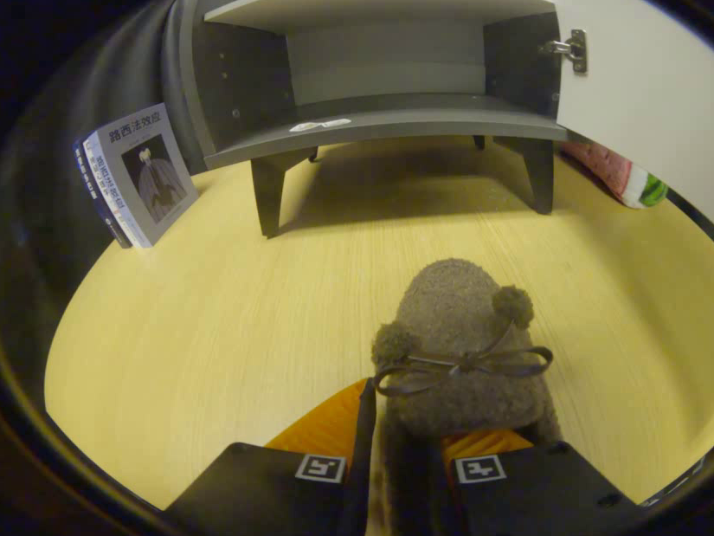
Input: Camera distance of the shoe cabinet seen at (382, 118)? Answer in mm. Tell me briefly.
Output: 229 millimetres from the camera.
Input: Camera distance of the small white sticker seen at (313, 125)? Answer in mm. Tell me briefly.
Output: 238 millimetres from the camera.
Input: Camera distance of point (218, 197)? Answer in mm. Tell me briefly.
Output: 464 millimetres from the camera.
Input: Camera distance of the light wooden tabletop seen at (191, 323)? Answer in mm. Tell me briefly.
Output: 251 millimetres from the camera.
Input: Camera distance of point (176, 209)? Answer in mm. Tell me briefly.
Output: 437 millimetres from the camera.
